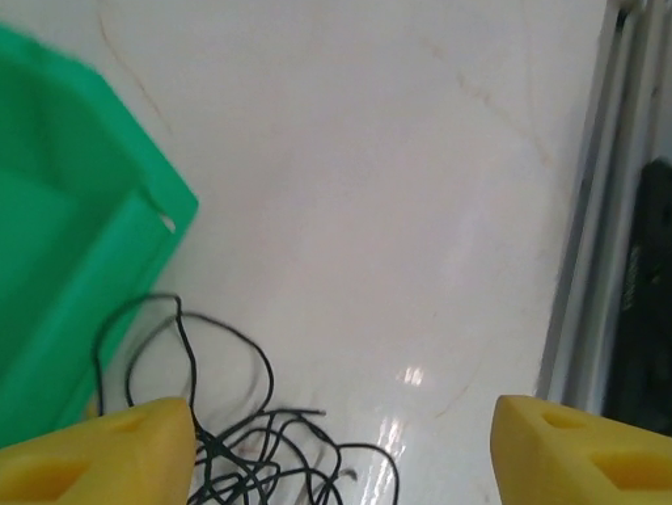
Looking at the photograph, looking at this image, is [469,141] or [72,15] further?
[469,141]

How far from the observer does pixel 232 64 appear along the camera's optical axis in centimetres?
26.0

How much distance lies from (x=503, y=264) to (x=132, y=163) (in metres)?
0.190

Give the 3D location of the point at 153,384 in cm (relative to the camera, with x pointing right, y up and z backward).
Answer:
(-7.0, -5.0, -19.8)

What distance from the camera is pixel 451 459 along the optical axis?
0.746ft

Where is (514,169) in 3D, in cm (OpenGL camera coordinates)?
(10.4, 4.8, -29.9)

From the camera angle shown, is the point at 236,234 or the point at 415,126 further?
the point at 415,126

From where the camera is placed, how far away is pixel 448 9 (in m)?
0.329

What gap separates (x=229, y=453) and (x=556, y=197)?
0.228 m

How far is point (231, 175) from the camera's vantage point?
0.239 meters

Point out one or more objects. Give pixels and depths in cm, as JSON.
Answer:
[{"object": "table", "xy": [372, 114], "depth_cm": 27.8}, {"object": "green bin", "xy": [32, 247], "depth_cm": 19.6}]

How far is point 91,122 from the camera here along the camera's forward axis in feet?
0.521

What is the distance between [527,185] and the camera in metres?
0.298

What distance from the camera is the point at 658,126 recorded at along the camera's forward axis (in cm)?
36.2

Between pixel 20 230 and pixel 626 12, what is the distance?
18.99 inches

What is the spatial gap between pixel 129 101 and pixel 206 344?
118 millimetres

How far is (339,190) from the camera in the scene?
0.836ft

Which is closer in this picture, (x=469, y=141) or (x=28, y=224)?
(x=28, y=224)
